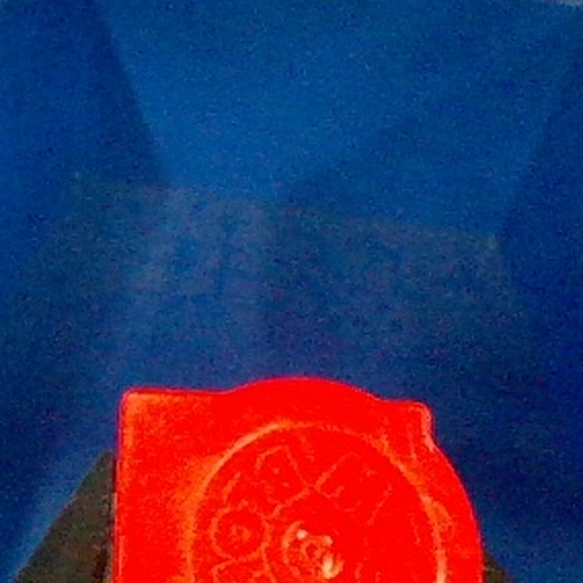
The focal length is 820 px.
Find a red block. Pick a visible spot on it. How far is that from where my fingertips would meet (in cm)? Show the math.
Where the fingertips would meet: at (250, 481), depth ≈ 10.1 cm
Red block: at (292, 557), depth ≈ 7.1 cm
Ahead = object depth - fingertip depth = 7.1 - 10.1 = -3.0 cm
Right of the fingertips ≈ 0.1 cm
Down from the fingertips ≈ 0.0 cm
Total distance = √(ahead² + right² + down²) = √((-3.0)² + 0.1² + 0.0²) = 3.0 cm
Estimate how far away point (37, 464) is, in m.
0.39
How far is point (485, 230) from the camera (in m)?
0.59
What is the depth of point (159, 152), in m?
0.59
